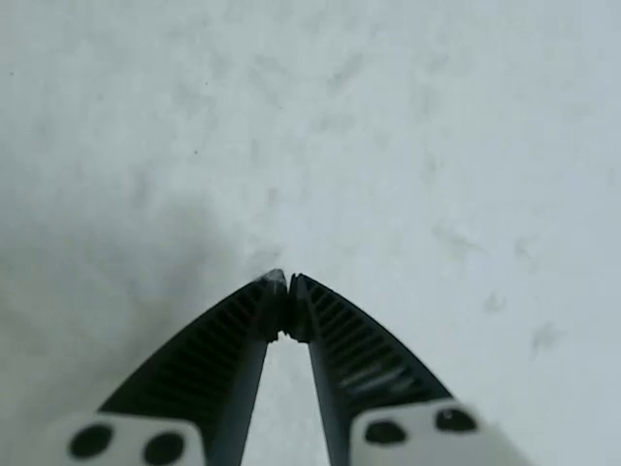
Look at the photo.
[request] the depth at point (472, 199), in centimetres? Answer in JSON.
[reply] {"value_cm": 20.7}
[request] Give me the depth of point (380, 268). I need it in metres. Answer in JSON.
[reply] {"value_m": 0.186}
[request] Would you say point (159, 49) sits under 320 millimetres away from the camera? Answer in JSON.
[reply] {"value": true}
